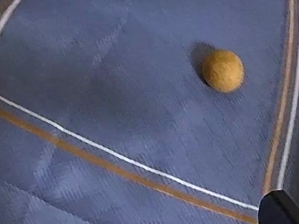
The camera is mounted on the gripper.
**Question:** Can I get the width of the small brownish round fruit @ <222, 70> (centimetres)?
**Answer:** roughly 2.8 centimetres

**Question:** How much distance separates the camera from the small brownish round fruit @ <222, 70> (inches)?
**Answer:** roughly 7.6 inches

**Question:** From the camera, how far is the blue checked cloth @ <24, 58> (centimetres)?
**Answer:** roughly 19.6 centimetres

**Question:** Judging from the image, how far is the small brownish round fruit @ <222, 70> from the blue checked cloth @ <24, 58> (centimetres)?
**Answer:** roughly 11.8 centimetres

